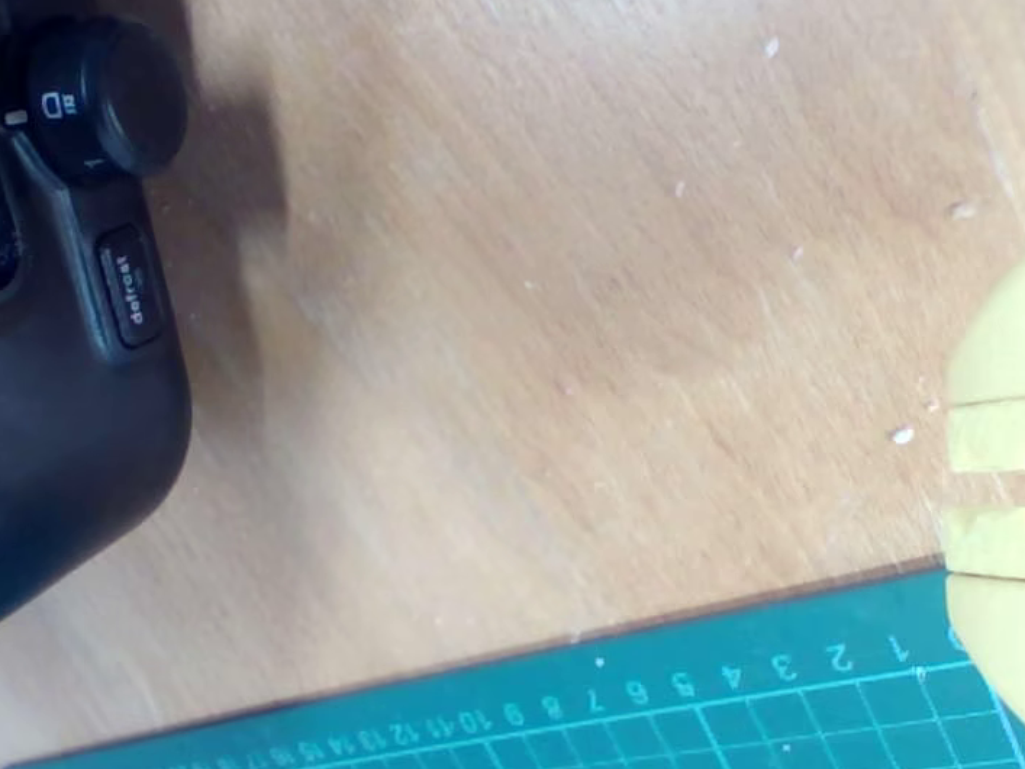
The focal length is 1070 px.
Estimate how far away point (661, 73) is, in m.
0.247
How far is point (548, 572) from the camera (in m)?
0.319
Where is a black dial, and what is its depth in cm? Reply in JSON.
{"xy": [105, 86], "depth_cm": 24.3}
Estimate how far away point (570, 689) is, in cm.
33.0
